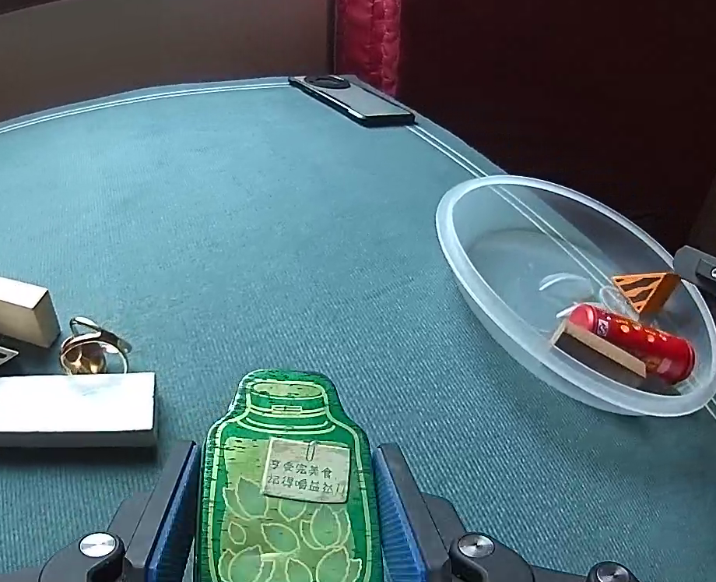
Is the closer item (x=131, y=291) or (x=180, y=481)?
(x=180, y=481)

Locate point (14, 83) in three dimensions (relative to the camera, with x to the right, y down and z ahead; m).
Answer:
(-0.474, -0.314, 0.510)

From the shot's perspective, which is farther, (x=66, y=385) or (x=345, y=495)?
(x=66, y=385)

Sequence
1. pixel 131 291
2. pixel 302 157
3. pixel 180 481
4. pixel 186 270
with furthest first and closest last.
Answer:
pixel 302 157 → pixel 186 270 → pixel 131 291 → pixel 180 481

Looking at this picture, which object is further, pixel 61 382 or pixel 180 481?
pixel 61 382

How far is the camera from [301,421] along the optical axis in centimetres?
11.2

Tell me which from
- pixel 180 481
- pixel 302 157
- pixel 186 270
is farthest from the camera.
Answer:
pixel 302 157

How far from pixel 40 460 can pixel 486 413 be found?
0.210 m

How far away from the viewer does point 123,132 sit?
1.315ft

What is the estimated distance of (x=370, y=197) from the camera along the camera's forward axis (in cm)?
36.5

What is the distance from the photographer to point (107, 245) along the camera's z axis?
0.273m

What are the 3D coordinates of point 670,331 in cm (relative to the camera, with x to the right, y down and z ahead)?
(24.5, 2.5, 31.4)

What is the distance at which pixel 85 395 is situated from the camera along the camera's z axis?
0.175m

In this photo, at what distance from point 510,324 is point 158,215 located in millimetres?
233

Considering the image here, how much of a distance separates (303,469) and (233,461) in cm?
1.6

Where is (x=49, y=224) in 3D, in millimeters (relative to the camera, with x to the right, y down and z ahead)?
(-211, -50, 281)

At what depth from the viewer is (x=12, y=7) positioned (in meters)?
0.449

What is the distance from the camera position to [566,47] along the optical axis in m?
0.667

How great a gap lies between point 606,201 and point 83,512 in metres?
1.174

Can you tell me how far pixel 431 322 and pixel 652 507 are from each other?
0.544 feet

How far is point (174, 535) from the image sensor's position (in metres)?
0.079

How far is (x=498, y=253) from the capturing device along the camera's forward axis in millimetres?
339

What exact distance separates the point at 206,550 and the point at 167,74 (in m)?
0.719
